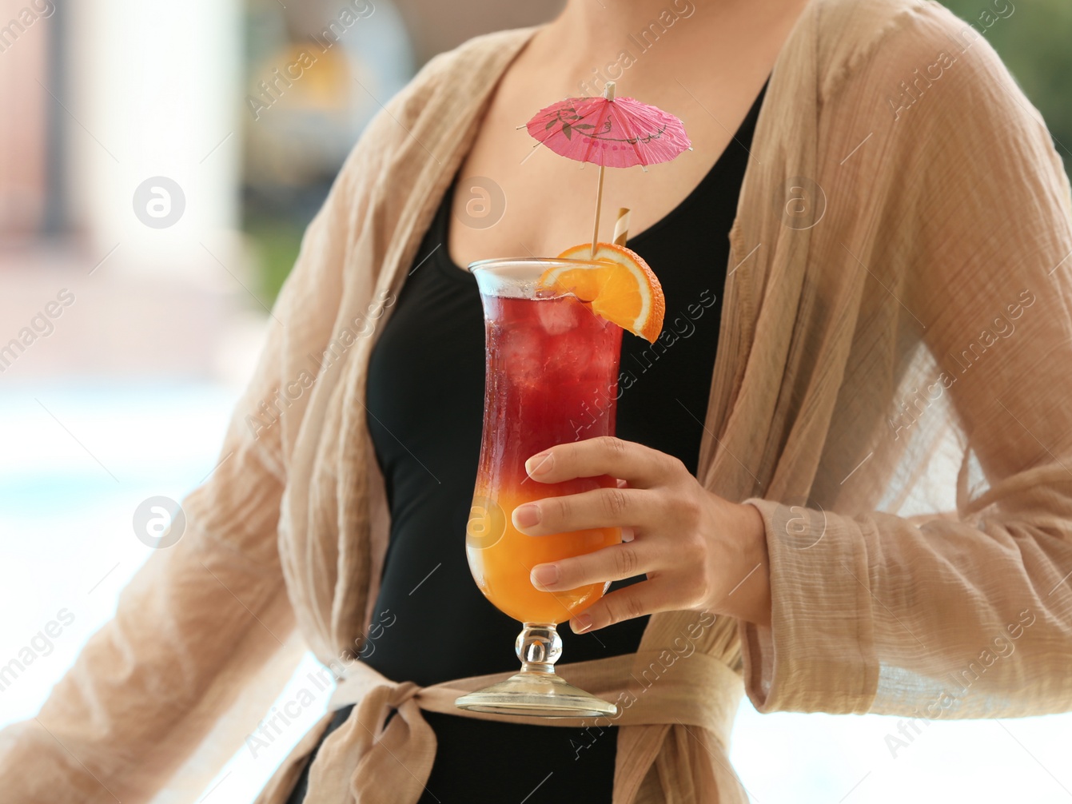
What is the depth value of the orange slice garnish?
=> approx. 81.4 cm
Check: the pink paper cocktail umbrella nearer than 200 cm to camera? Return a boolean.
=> true
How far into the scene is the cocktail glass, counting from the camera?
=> approx. 86.0 cm
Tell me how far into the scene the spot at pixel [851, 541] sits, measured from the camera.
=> approx. 87.3 cm
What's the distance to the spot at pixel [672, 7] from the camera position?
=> approx. 106.0 cm
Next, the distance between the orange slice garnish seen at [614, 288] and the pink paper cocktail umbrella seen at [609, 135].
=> approx. 7.0 cm
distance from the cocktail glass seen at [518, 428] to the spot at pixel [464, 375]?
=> approx. 13.6 cm
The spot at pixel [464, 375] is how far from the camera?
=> approx. 98.8 cm
